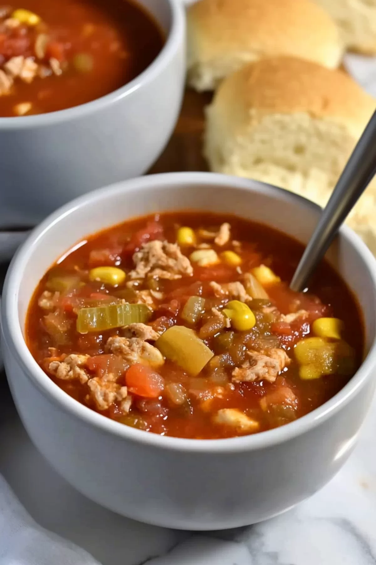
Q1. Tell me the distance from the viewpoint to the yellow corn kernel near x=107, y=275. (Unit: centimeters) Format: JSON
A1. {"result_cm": 32.8}

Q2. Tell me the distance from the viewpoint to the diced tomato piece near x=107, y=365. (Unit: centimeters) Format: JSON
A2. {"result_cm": 29.9}

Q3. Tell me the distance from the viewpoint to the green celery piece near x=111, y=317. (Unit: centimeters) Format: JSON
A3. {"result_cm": 31.2}

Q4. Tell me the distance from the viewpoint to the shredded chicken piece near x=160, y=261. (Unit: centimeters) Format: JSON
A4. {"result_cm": 33.1}

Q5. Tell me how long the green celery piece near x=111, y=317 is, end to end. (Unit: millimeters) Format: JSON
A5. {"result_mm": 22}

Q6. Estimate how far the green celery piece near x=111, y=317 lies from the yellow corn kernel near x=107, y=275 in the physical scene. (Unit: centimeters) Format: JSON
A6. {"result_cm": 2.1}

